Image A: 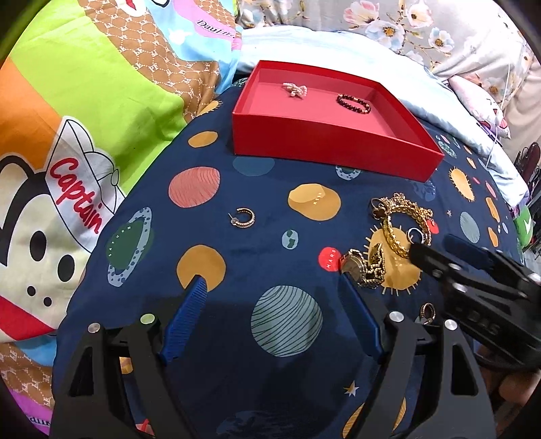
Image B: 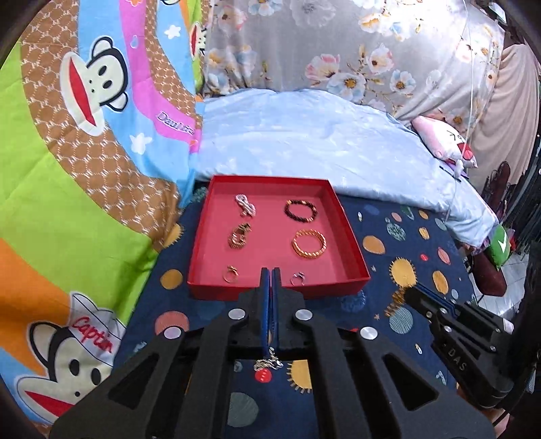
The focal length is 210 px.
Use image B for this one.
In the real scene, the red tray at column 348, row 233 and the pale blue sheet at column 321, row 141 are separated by 38.4 cm, point to point.
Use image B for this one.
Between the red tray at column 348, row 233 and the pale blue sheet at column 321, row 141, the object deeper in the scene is the pale blue sheet.
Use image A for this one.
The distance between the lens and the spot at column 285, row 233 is 15.9 cm.
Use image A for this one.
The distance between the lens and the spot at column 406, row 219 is 18.1 cm.
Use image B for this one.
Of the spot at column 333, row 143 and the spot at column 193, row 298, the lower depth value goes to the spot at column 193, row 298.
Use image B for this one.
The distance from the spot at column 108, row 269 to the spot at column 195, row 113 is 50.4 cm.
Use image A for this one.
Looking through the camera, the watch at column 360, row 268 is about 13.1 cm away.
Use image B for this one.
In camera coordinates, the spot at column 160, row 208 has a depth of 34.0 cm.
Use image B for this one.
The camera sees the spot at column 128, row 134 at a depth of 33.6 cm.
